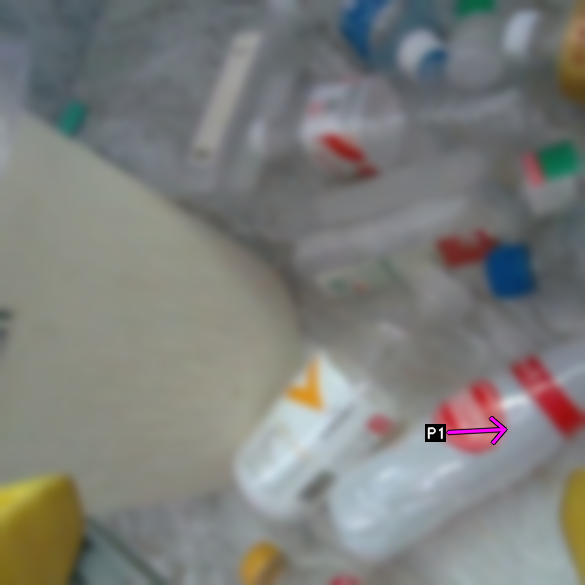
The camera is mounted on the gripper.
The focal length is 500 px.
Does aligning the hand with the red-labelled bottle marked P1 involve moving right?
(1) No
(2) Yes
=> 2
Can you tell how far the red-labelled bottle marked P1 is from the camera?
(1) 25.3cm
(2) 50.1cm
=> 1
